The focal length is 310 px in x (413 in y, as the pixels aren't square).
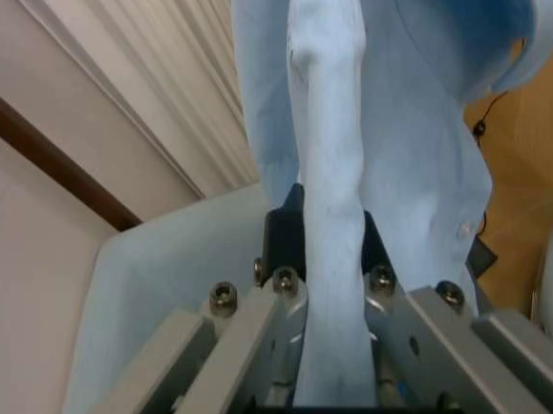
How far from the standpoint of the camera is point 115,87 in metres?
0.995

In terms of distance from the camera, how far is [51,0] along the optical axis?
2.760ft

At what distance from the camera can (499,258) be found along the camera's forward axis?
3.308 feet

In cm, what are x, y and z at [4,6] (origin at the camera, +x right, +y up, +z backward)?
(-66.5, 36.8, -76.2)

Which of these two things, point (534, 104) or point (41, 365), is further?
point (534, 104)

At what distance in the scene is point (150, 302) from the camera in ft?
2.317

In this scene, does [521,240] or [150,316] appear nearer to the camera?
[150,316]

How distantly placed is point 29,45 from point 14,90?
145mm

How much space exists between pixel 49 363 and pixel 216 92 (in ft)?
2.526

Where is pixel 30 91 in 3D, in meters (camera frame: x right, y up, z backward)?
(-0.578, 0.204, -0.728)

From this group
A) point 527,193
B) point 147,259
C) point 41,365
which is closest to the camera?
point 41,365

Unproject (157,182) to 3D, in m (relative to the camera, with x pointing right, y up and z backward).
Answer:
(-0.395, 0.061, -1.029)

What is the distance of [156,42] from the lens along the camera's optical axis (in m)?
0.945

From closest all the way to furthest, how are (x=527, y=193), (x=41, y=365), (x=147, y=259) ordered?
(x=41, y=365), (x=147, y=259), (x=527, y=193)

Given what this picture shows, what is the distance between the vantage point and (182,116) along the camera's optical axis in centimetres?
111.7

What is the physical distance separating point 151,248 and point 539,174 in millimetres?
1297

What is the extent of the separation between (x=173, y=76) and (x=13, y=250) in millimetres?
609

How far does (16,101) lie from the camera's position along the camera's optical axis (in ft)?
2.258

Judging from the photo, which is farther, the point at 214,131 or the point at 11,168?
the point at 214,131

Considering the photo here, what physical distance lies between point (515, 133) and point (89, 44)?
5.002ft

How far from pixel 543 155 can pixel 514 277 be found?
0.416 metres

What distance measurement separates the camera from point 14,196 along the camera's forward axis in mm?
609

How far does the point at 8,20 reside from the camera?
2.469 ft
